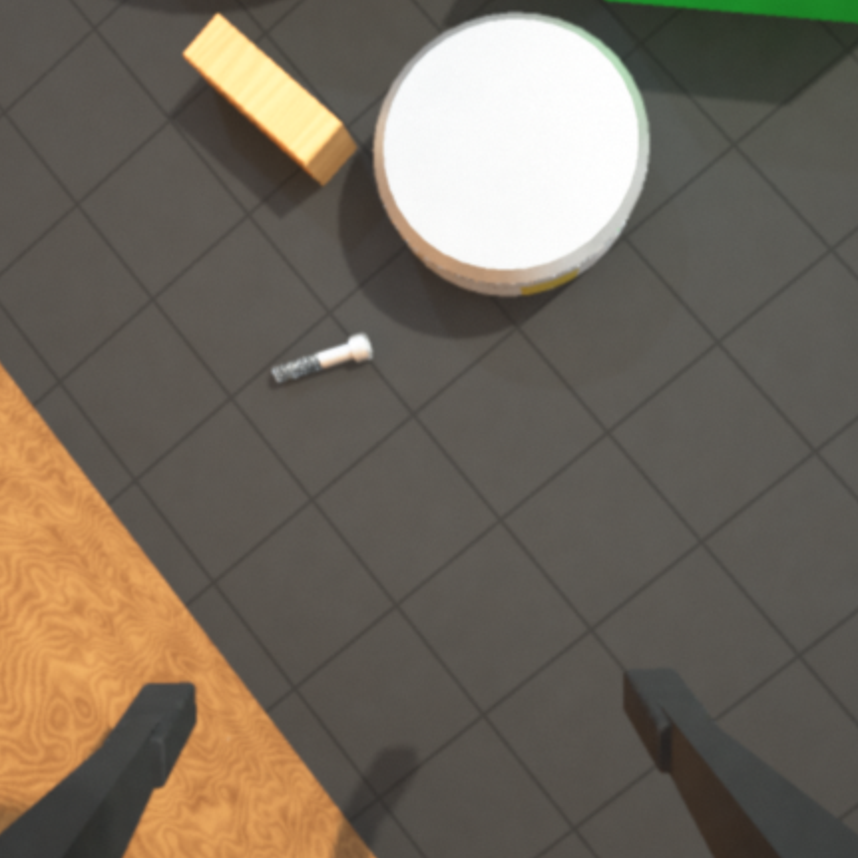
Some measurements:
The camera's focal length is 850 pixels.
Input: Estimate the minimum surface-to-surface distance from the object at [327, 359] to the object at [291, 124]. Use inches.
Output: 2.2 inches
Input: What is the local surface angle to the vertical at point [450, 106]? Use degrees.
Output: 90 deg
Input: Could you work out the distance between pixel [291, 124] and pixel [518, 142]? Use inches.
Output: 3.0 inches
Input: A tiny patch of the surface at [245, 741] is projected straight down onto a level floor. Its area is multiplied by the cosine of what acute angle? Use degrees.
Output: 90 deg
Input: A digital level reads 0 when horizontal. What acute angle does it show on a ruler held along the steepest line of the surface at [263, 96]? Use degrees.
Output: 0 deg
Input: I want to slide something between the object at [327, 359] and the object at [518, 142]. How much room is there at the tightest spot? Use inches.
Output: 1.3 inches
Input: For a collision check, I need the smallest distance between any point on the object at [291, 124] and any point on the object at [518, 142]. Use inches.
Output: 0.5 inches
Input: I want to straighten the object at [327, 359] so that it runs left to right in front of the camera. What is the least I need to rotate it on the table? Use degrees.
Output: 17 deg
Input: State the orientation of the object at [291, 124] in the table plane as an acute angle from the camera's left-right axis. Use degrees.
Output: 43 deg
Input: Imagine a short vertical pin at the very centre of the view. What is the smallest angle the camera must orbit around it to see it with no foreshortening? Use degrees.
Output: 83 deg
